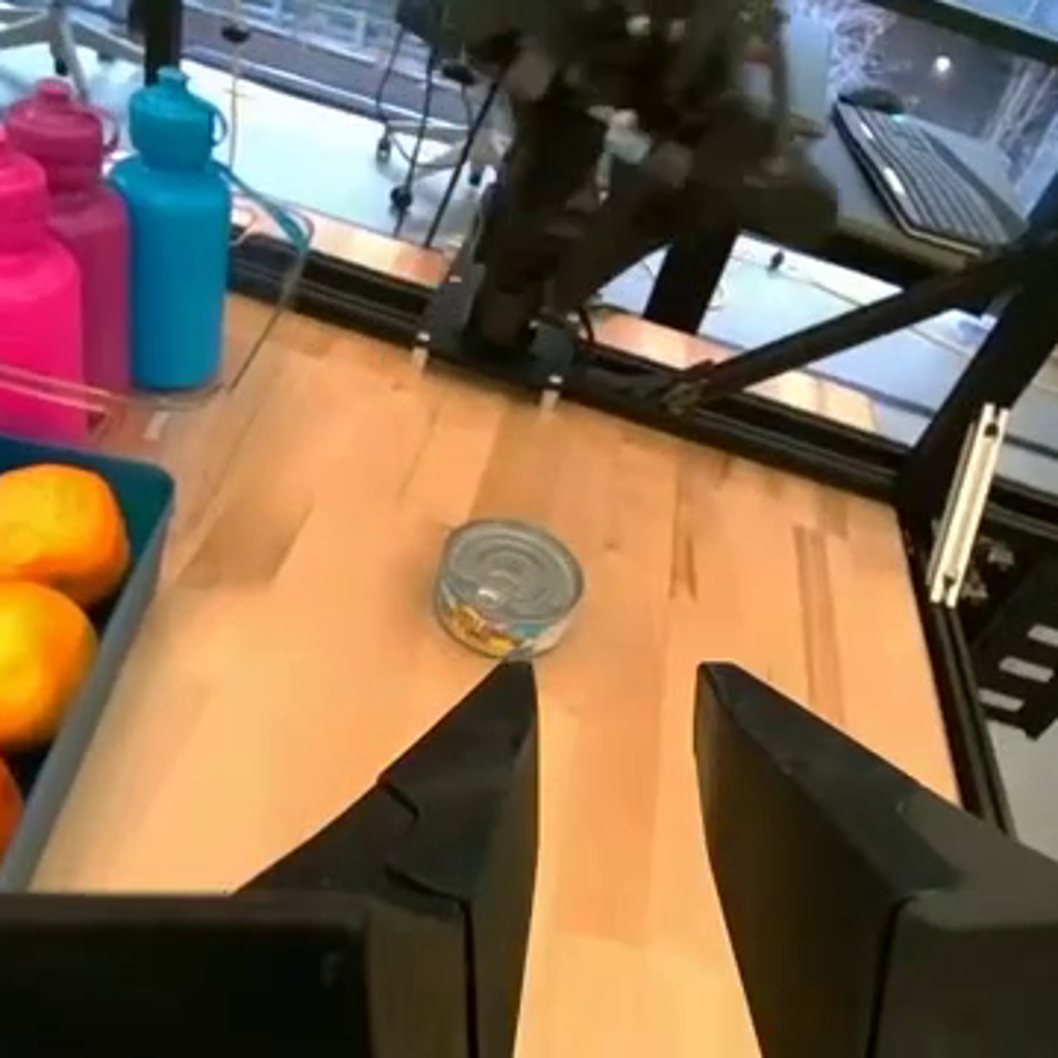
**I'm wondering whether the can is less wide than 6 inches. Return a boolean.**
True

